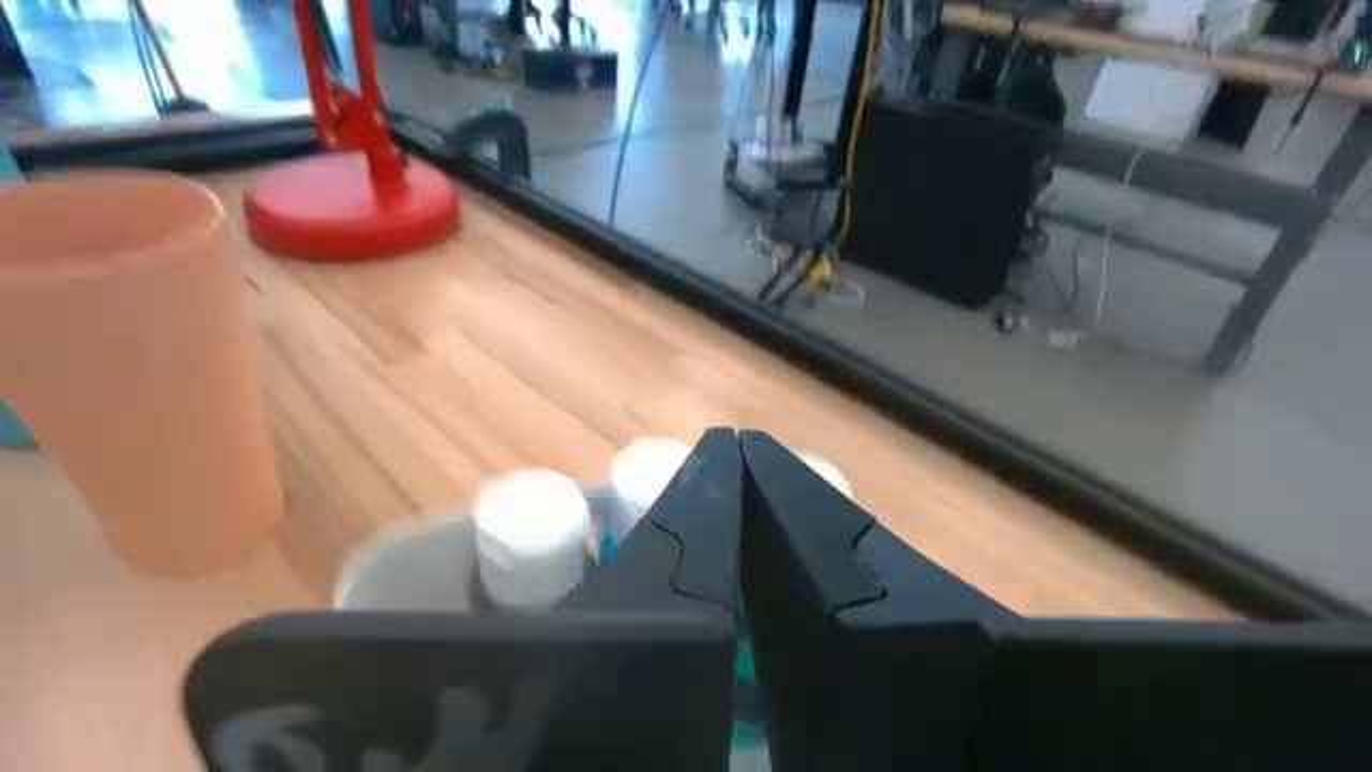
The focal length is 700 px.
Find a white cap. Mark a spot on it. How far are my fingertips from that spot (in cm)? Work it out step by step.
Where the fingertips would meet: at (748, 507), depth ≈ 10.9 cm
White cap: at (530, 515), depth ≈ 16.5 cm
Ahead = object depth − fingertip depth = 16.5 − 10.9 = 5.6 cm
Right of the fingertips ≈ -4.6 cm
Down from the fingertips ≈ 1.1 cm
Straight-line distance = √(ahead² + right² + down²) = √(5.6² + (-4.6)² + 1.1²) = 7.3 cm
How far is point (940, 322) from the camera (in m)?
2.220
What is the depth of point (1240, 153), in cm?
204.9
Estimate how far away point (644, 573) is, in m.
0.064
